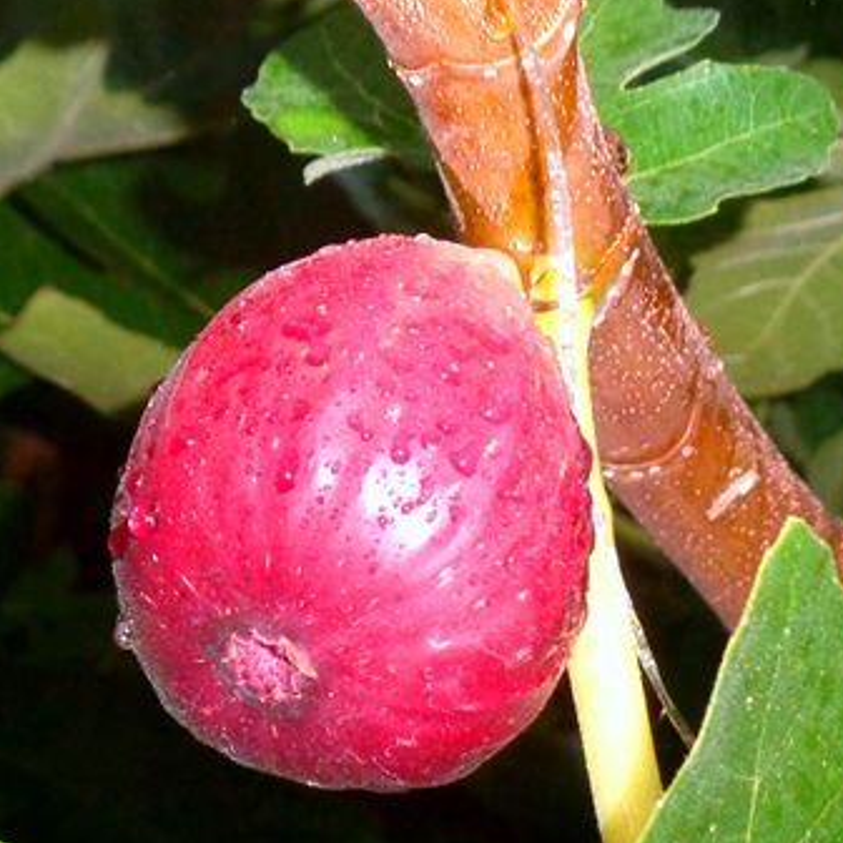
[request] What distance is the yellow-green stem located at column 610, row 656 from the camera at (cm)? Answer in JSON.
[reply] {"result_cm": 28.2}
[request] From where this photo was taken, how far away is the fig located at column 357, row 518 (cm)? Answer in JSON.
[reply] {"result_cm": 26.7}
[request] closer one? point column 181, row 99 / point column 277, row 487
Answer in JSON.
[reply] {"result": "point column 277, row 487"}
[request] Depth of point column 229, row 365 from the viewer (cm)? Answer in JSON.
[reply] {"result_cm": 27.0}
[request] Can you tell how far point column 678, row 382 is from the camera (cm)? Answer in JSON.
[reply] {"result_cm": 29.0}
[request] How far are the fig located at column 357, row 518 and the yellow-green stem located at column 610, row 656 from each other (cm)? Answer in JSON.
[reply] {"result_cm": 3.2}
